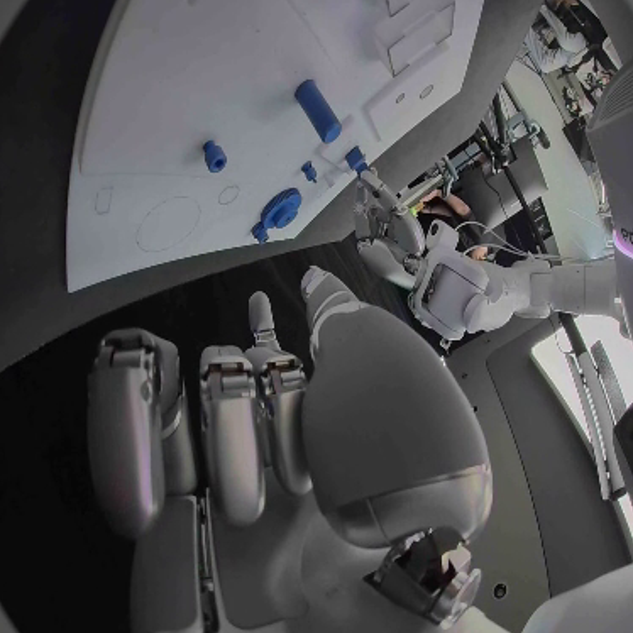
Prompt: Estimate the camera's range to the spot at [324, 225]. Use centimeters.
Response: approx. 54.5 cm

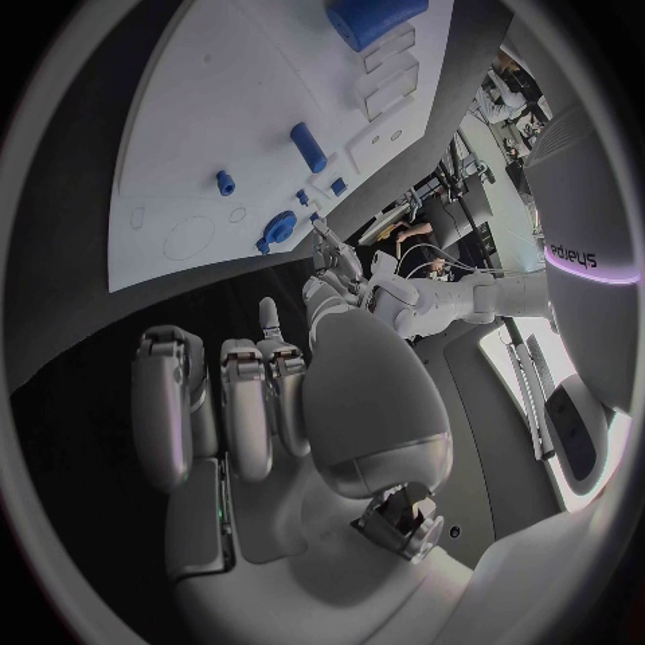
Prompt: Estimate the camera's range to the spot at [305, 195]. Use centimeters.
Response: approx. 24.2 cm

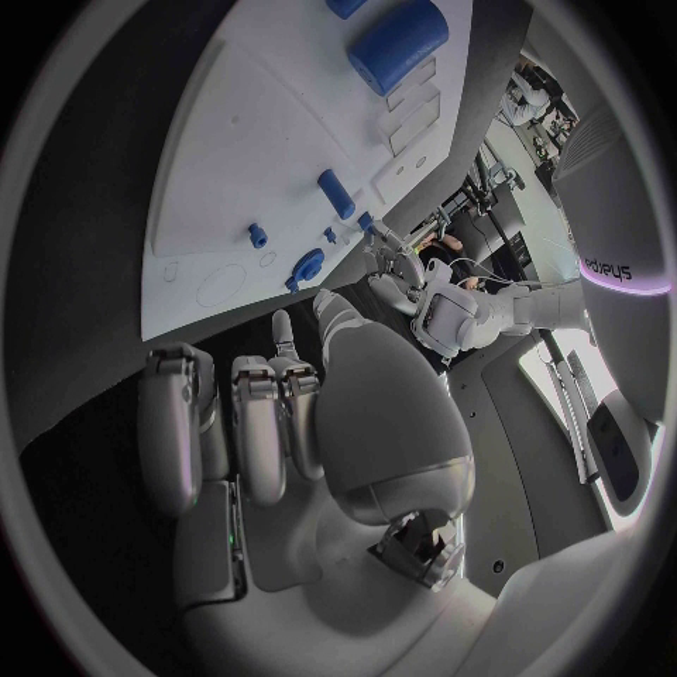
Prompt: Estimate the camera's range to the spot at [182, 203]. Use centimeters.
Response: approx. 7.6 cm

